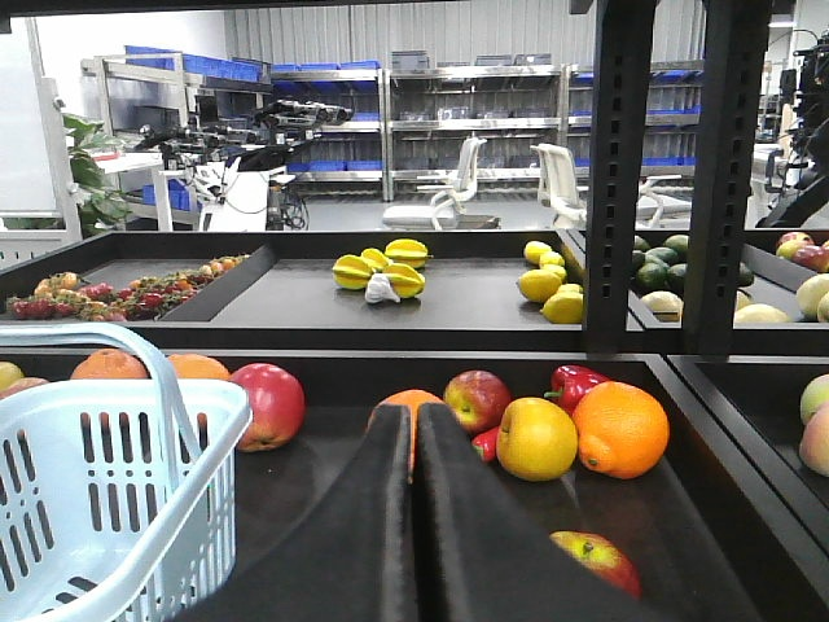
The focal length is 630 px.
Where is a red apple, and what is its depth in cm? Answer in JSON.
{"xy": [275, 391], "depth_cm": 70.9}
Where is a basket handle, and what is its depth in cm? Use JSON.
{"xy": [105, 333], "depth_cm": 37.6}
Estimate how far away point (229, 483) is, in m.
0.493
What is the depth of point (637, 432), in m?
0.637
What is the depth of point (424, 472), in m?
0.096
